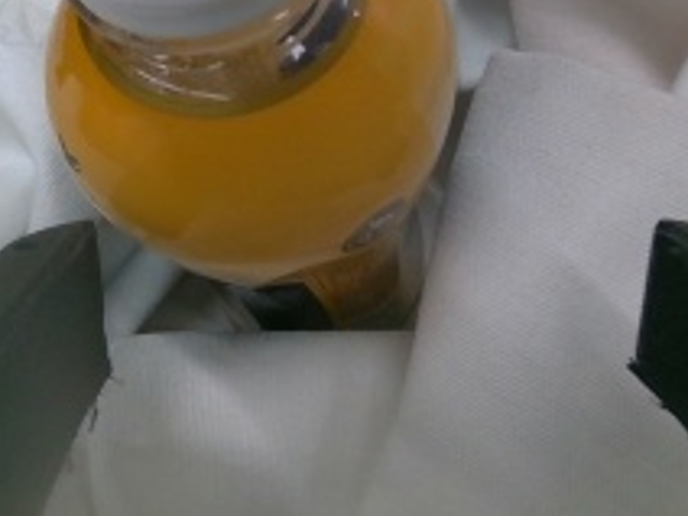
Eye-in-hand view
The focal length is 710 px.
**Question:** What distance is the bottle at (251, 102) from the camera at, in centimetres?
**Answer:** It's 8.0 cm away.

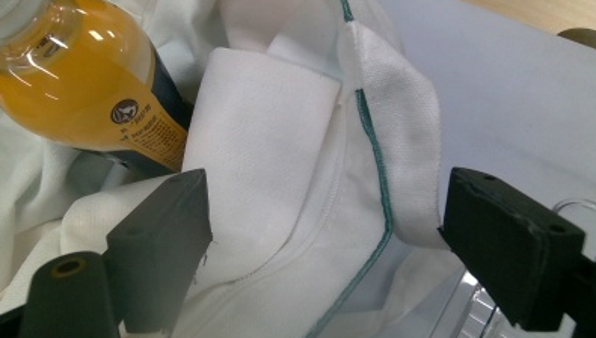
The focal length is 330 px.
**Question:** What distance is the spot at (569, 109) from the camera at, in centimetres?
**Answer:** It's 22.0 cm away.

